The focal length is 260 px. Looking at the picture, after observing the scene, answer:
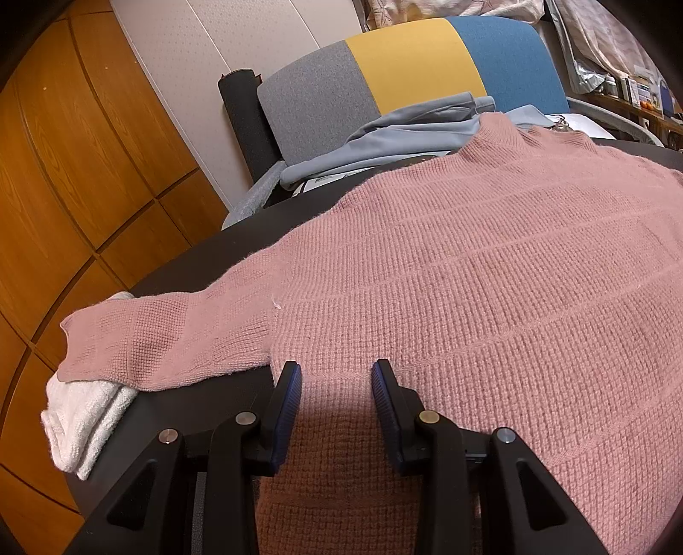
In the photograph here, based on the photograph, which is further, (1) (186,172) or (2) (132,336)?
(1) (186,172)

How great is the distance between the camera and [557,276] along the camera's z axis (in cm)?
10.7

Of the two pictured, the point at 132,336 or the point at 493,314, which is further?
the point at 132,336

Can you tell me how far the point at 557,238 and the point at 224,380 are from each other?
0.827ft

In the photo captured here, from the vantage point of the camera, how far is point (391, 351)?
12.7 centimetres

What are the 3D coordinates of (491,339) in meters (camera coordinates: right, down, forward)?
(0.072, 0.020, 0.105)

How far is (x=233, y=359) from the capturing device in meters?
0.17

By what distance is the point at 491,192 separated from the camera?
175 mm

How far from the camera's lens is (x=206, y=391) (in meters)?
0.17

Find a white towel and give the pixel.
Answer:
[81,422]

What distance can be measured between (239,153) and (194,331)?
119.3 centimetres

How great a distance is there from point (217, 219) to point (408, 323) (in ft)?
4.41

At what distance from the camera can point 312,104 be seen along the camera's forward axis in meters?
0.71

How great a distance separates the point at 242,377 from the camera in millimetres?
171

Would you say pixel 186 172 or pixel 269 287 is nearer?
pixel 269 287

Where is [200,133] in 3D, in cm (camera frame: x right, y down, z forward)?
(-68.2, -82.7, 100.8)

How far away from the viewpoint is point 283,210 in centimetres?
37.9

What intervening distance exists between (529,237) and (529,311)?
6.1cm

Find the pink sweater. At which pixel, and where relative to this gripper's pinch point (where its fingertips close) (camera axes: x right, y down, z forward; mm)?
(469, 277), offset (75, -46, 3)
